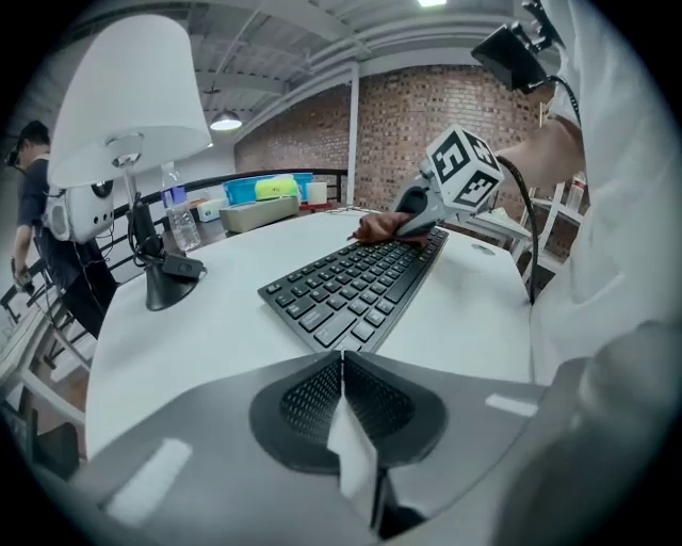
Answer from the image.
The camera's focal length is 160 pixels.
Which one is more distant from the lens: point [324, 368] or point [259, 235]? point [259, 235]
Which one is more distant from the lens: point [336, 347] or point [250, 183]? point [250, 183]
Which one is more distant from the lens: point [346, 261] or point [402, 340]? point [346, 261]
does point [461, 166] exceed 10 cm in distance from the camera
Answer yes or no. Yes.
